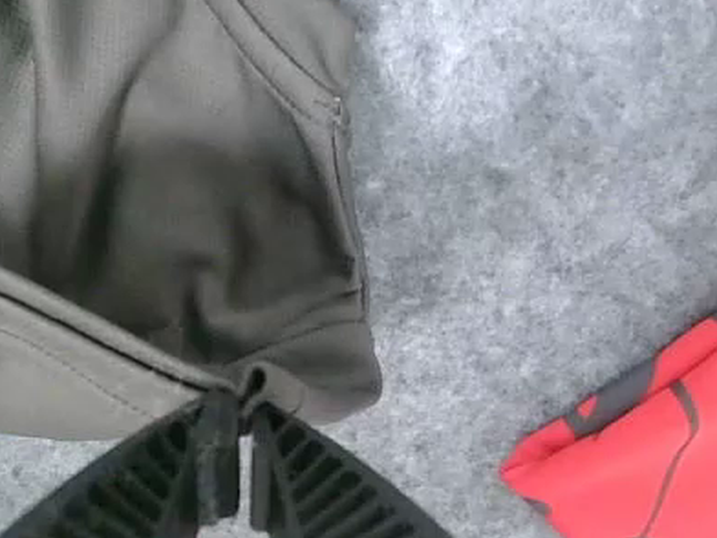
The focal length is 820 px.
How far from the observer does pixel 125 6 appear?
18.6 cm

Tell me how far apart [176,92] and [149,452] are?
4.29 inches

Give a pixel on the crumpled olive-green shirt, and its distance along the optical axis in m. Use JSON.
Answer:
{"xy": [64, 119], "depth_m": 0.192}

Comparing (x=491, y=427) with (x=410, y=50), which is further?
(x=491, y=427)

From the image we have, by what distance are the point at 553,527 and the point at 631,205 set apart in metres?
0.10

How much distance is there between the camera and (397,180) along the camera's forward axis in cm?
21.4

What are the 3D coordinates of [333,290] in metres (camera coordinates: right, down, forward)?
(-0.006, 0.005, 0.214)

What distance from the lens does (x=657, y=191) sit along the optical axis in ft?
0.73

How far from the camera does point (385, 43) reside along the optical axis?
202 mm

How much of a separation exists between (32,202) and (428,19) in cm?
10.8

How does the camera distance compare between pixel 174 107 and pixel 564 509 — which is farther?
pixel 564 509

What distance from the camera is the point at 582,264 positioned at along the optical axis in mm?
227

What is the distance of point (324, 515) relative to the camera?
0.338 ft

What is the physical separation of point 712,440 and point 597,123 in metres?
0.09

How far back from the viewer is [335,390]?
198 millimetres

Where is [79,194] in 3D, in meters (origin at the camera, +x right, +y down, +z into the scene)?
(-0.069, -0.018, 0.201)

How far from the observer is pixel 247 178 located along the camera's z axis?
207 mm
